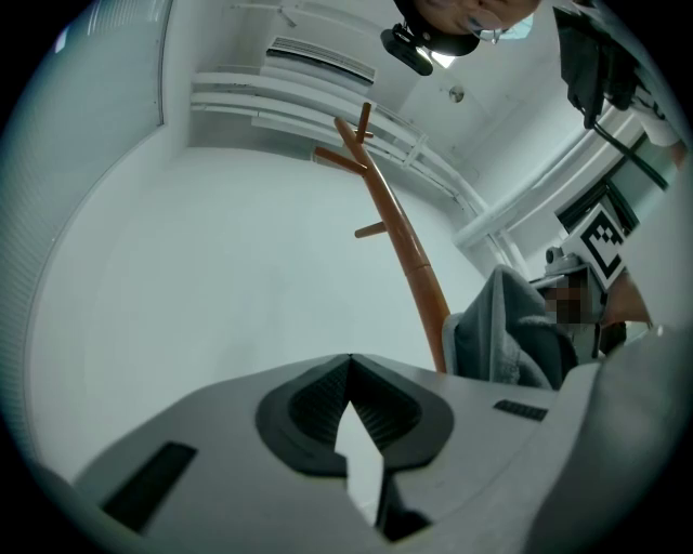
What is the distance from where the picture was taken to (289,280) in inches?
25.99

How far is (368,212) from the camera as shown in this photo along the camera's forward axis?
3.635 feet

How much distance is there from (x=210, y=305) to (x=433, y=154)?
6.416 ft

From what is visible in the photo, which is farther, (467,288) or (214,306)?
(467,288)

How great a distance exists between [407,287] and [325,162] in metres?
1.182

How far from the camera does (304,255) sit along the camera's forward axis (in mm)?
743

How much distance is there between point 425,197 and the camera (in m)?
1.778

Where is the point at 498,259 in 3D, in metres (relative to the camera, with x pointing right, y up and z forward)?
(1.650, 0.201, 1.429)

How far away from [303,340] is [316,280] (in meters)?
0.260

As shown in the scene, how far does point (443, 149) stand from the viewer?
154.6 centimetres

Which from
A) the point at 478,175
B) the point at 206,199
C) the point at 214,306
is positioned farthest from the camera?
the point at 478,175

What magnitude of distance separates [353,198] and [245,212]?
725 millimetres

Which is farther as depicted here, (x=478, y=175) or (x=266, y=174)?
(x=478, y=175)

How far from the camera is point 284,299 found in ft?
2.028

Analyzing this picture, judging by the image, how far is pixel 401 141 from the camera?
3.836ft

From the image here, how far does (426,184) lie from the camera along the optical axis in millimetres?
1792

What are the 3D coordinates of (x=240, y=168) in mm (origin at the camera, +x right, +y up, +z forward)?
(-679, 692, 814)

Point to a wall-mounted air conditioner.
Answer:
(321, 62)
